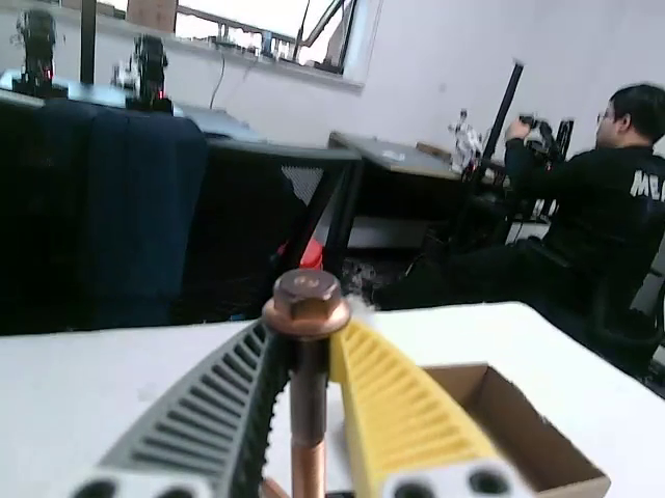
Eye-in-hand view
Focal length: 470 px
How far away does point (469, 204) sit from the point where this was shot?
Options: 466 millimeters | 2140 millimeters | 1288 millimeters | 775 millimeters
2140 millimeters
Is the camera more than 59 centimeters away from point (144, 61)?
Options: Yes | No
Yes
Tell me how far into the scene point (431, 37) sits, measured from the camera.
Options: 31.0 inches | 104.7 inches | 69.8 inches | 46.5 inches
104.7 inches
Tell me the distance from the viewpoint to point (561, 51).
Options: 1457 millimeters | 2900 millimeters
2900 millimeters
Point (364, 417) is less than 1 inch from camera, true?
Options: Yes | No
No
